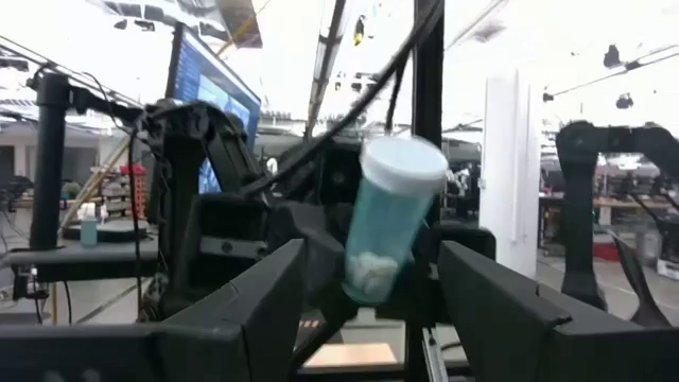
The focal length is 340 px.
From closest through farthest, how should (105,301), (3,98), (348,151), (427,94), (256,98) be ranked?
(348,151)
(427,94)
(256,98)
(105,301)
(3,98)

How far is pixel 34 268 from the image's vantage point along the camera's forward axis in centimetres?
72.1

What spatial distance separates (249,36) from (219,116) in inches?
141.81

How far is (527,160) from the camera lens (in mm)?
3657

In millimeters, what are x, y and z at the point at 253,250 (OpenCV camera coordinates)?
(-54, 34, 206)

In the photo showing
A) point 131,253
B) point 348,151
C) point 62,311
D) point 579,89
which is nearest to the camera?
point 348,151

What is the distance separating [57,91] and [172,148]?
0.56 meters

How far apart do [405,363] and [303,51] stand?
12.408ft

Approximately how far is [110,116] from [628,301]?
12.945 ft

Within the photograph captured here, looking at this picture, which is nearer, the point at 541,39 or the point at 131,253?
the point at 131,253

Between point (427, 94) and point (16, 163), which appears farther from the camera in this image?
point (16, 163)

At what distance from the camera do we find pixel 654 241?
404.8 cm

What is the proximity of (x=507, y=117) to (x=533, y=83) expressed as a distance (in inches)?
20.39

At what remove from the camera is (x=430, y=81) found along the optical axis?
18.74 inches

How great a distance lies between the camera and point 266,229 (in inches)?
8.30

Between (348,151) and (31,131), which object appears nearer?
(348,151)

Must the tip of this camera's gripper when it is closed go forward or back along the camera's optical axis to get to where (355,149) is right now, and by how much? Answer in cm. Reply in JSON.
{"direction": "forward", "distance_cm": 12.6}

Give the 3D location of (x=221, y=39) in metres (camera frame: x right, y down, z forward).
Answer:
(-1.288, -1.638, 3.625)

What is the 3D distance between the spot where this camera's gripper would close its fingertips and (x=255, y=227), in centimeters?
12.6

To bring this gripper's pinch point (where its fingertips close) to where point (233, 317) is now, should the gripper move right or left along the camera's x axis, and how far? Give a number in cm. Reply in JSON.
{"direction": "left", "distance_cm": 2.9}

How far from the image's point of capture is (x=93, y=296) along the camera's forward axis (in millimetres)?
2997

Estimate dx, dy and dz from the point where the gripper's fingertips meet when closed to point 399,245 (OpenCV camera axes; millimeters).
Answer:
(10, -1, 10)

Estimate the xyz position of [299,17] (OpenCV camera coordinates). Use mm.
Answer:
(-426, -1757, 3400)

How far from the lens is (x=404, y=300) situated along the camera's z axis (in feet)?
0.63

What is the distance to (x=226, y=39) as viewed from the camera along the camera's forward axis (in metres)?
3.62

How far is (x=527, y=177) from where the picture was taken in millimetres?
3651

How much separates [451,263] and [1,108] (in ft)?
16.67
